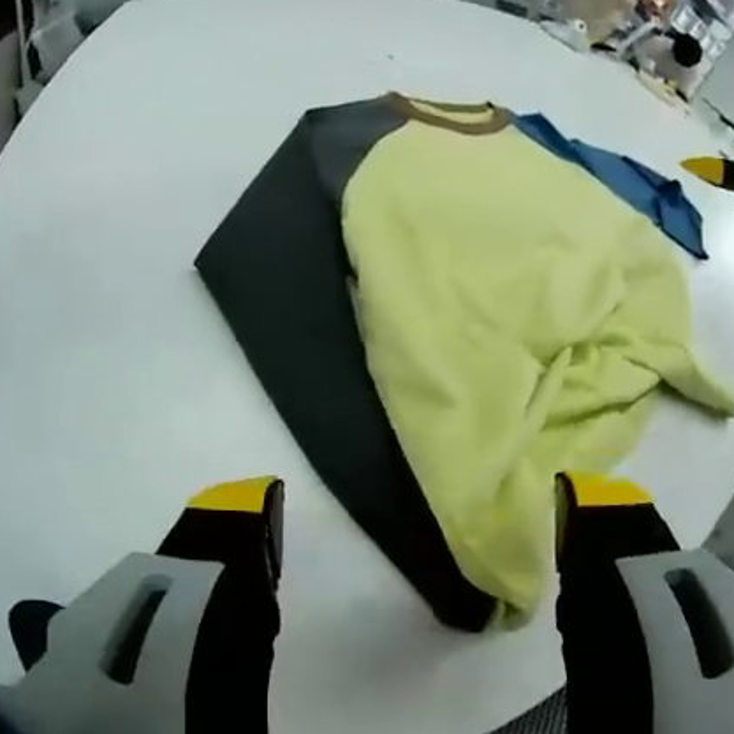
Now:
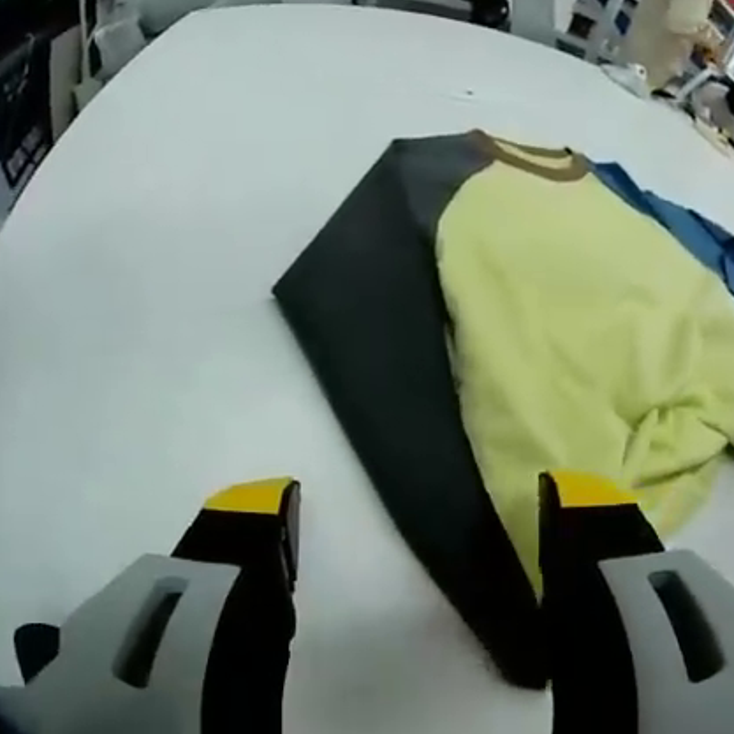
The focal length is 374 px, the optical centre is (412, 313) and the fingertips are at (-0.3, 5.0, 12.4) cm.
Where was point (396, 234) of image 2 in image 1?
[306, 200]
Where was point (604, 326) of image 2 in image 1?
[517, 272]
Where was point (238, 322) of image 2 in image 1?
[166, 297]
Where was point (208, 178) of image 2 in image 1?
[138, 166]
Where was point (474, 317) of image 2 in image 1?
[376, 270]
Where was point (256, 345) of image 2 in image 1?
[182, 316]
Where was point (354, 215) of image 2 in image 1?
[268, 185]
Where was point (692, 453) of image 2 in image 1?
[617, 390]
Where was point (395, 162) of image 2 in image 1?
[308, 132]
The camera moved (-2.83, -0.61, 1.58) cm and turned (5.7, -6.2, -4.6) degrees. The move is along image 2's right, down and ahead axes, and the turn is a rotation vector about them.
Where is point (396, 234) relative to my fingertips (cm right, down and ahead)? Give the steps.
Match in image 1: (306, 200)
Lens distortion: too large to triangulate
Depth by eye ≈ 22.0 cm
Right of the camera = (x - centre x) · depth / focal length = (396 - 412) · 22.0 / 374 = -0.9 cm
Down from the camera = (y - centre y) · depth / focal length = (234 - 313) · 22.0 / 374 = -4.6 cm
Offset = (right, down, depth) - fingertips = (-0.9, -4.6, 22.0) - (-0.3, 5.0, 12.4) = (-0.6, -9.6, 9.6) cm
Between the fingers? no
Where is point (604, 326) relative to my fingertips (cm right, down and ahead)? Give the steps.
Match in image 1: (517, 272)
Lens distortion: too large to triangulate
Depth by eye ≈ 22.2 cm
Right of the camera ≈ 12.5 cm
Down from the camera ≈ 0.9 cm
Offset = (right, down, depth) - fingertips = (12.5, 0.9, 22.2) - (-0.3, 5.0, 12.4) = (12.8, -4.1, 9.8) cm
Between the fingers? no
